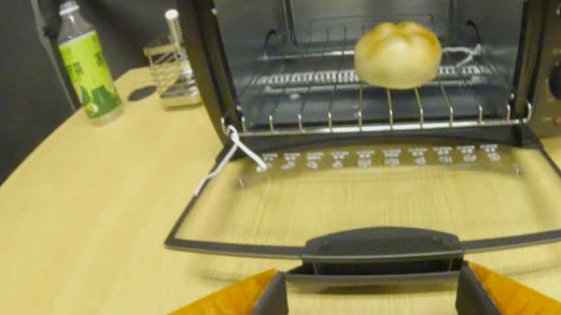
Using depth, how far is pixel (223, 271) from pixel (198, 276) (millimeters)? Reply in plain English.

The distance is about 19 millimetres.

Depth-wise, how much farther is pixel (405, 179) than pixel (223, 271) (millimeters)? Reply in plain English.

By about 38 millimetres.

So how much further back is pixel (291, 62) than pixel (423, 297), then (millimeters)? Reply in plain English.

Roughly 227 millimetres.

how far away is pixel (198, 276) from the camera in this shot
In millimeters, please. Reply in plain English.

It's 227 millimetres away.

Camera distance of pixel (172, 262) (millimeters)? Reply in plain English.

Roughly 243 millimetres.

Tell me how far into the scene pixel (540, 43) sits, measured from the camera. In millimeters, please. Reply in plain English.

That's 191 millimetres.

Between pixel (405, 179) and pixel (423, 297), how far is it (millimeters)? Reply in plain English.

Roughly 118 millimetres.

